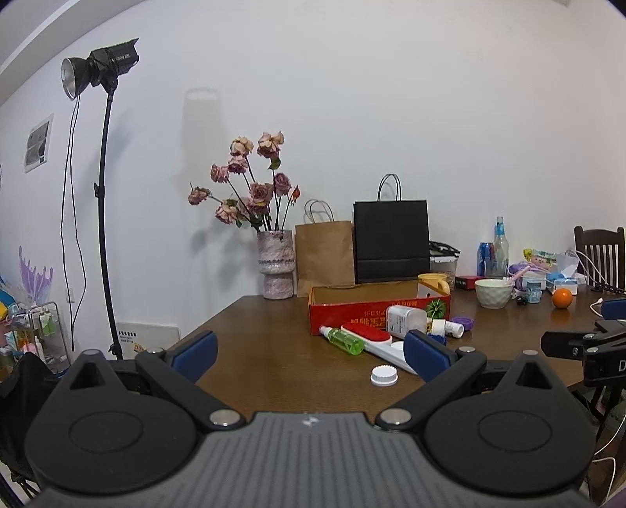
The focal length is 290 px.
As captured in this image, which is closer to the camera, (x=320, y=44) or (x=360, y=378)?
(x=360, y=378)

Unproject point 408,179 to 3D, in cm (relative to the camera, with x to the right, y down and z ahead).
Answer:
(36.8, -30.9, 104.4)

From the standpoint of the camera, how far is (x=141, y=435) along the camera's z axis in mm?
46

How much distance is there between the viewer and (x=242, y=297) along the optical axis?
1.070 meters

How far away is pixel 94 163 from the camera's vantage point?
1.174 meters

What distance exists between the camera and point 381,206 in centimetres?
96.4

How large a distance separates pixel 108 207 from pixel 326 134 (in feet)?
3.621

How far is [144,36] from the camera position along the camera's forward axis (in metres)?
1.081

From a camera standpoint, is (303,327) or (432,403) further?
(303,327)

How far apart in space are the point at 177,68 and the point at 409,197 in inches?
48.77

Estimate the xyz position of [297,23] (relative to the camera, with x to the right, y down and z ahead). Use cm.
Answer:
(-6.6, -108.8, 101.2)

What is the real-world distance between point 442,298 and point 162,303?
1.144m

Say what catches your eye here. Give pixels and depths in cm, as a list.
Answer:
- white pill bottle (405, 321): 54.9 cm
- red-and-white lint brush (372, 338): 52.0 cm
- red cardboard box (352, 313): 62.7 cm
- green spray bottle (344, 340): 53.0 cm

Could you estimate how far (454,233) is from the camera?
104.4 centimetres

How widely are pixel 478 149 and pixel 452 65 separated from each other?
1.349 feet

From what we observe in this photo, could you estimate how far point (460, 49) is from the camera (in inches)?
37.26

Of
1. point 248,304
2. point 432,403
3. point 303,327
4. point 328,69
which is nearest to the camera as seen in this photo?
point 432,403

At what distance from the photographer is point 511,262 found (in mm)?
1022
